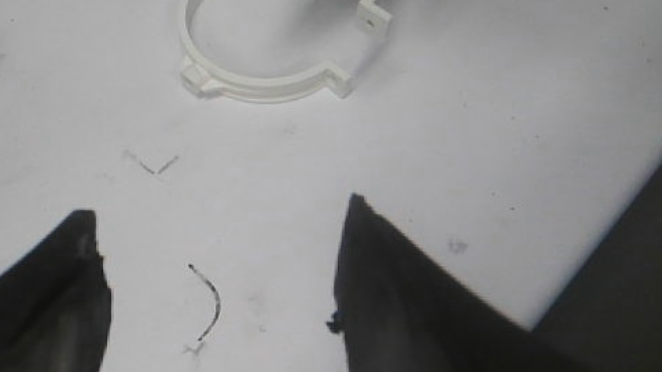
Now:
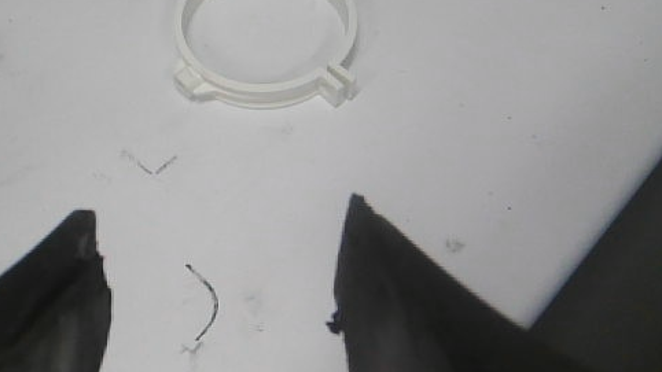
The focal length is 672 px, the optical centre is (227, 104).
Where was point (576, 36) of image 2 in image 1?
[578, 36]
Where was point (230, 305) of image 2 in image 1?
[232, 305]
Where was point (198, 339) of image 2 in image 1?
[200, 339]
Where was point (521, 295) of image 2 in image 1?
[523, 296]
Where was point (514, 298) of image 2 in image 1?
[516, 299]
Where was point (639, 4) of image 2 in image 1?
[642, 4]
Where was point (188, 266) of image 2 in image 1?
[191, 266]
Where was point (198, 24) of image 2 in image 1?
[200, 23]
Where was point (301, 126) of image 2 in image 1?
[303, 126]
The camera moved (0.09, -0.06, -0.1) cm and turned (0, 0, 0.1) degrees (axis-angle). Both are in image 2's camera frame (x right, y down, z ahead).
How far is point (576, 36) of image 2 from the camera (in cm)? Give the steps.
Same point in image 1: (578, 36)
Lens distortion: small
Without the rotation = (578, 36) rotated by (0, 0, -0.1) degrees = (578, 35)
Disparity in x = 578 − 576 = 2 px, too small to triangulate
Estimated depth ≈ 45.1 cm
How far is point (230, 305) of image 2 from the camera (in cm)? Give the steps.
Same point in image 1: (232, 305)
Lens distortion: small
Without the rotation = (232, 305) rotated by (0, 0, -0.1) degrees = (232, 305)
Disparity in x = 232 − 230 = 2 px, too small to triangulate
Estimated depth ≈ 36.6 cm
